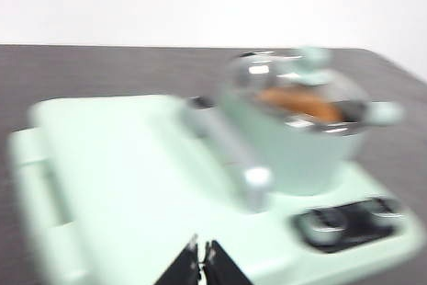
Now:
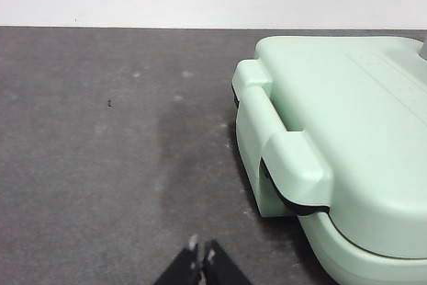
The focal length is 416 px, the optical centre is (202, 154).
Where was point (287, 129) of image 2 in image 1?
[60, 216]
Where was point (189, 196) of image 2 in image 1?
out of view
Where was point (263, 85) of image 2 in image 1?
[37, 164]
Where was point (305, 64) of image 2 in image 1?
[79, 139]
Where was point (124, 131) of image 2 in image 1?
out of view
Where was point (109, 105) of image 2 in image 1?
out of view
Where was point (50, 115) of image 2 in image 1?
out of view
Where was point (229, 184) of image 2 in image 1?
[16, 251]
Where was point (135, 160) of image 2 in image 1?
out of view
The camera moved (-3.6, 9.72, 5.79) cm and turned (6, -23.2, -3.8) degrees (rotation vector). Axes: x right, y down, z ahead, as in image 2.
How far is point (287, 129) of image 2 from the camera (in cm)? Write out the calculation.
Match in image 1: (60, 216)
Lens distortion: small
With the camera's turn undone = (60, 216) rotated by (-6, 23.2, 3.8) degrees = (228, 254)
Shift in y = 254 − 129 = 125 px
Pixels from centre = 254 − 154 = 100 px
Depth = (focal length × move down − pixels from centre × move ahead) ÷ shift = (416 × 9.72 − 100 × 5.79) ÷ 125 = (4043.52 − 579) ÷ 125 = 3464.52 ÷ 125 = 27.7 cm
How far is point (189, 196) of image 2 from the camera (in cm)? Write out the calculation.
Match in image 1: out of view, so can't triangulate
Depth by eye ≈ 32.7 cm
